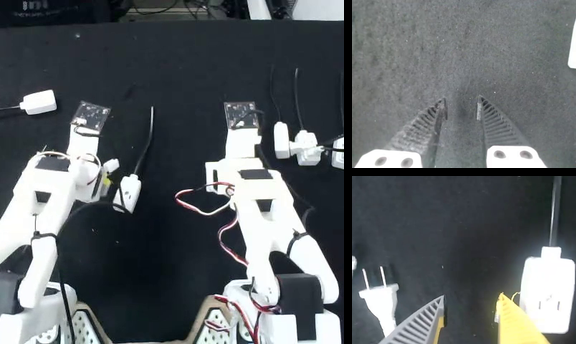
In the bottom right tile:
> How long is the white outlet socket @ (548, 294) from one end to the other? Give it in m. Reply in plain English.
The estimated length of the white outlet socket @ (548, 294) is 0.056 metres.
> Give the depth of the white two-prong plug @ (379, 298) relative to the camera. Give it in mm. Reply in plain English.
Relative to the camera, the white two-prong plug @ (379, 298) sits at a depth of 135 millimetres.
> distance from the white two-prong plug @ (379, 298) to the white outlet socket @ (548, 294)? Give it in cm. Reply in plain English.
Between the white two-prong plug @ (379, 298) and the white outlet socket @ (548, 294), the distance is 11.4 centimetres.
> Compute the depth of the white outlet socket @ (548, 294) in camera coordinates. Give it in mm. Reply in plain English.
The white outlet socket @ (548, 294) appears at a camera distance of 123 millimetres.
